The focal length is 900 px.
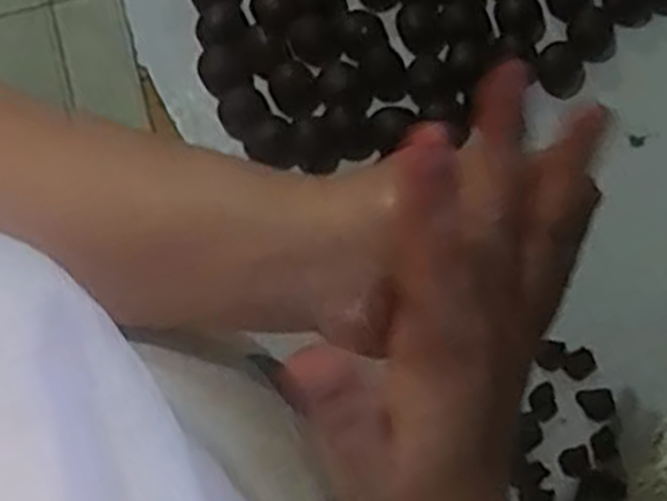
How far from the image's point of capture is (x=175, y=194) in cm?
35.0

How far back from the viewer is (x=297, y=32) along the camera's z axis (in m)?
0.722

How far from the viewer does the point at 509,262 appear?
0.315m

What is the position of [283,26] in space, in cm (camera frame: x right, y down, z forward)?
(-3.9, -18.0, 72.4)

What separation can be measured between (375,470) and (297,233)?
92mm

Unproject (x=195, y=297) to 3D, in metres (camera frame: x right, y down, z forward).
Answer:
(-0.051, 0.017, 0.340)

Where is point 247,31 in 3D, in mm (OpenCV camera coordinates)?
(-68, -175, 727)

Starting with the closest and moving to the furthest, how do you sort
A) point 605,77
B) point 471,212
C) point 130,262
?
point 471,212 < point 130,262 < point 605,77

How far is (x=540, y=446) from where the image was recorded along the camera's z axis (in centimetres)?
63.3

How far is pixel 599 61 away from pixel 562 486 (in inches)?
12.98

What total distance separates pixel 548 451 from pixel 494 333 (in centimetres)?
35.0

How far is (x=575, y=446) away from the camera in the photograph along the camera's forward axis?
628mm

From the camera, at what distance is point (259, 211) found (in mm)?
344

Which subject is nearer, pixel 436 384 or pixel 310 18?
pixel 436 384

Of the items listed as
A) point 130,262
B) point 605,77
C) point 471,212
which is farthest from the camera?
point 605,77

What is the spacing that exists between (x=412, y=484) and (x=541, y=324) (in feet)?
0.262

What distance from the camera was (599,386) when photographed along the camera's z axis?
64.1 centimetres

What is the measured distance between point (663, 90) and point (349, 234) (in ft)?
1.468

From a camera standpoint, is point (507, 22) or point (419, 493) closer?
point (419, 493)

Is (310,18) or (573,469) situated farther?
(310,18)

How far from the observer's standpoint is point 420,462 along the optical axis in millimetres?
305

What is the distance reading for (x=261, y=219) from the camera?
0.343 meters
